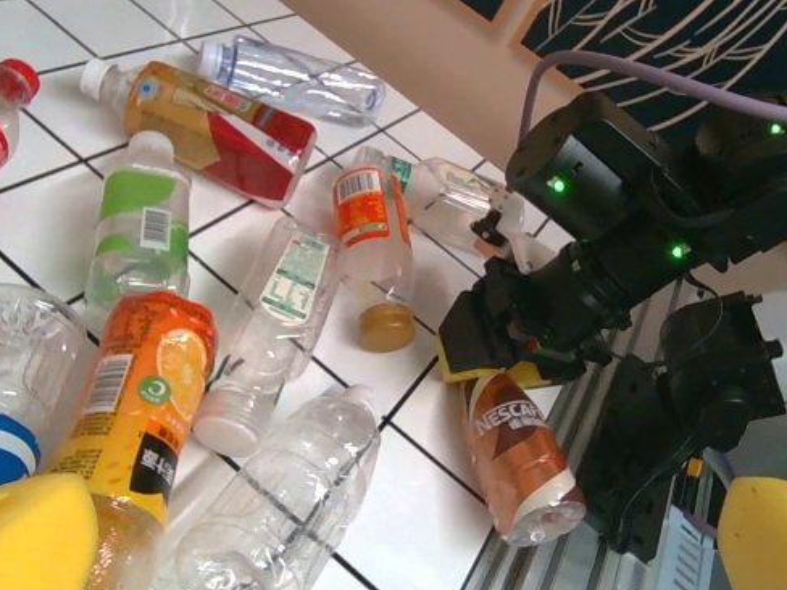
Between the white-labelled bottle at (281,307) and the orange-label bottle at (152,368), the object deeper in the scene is the white-labelled bottle.
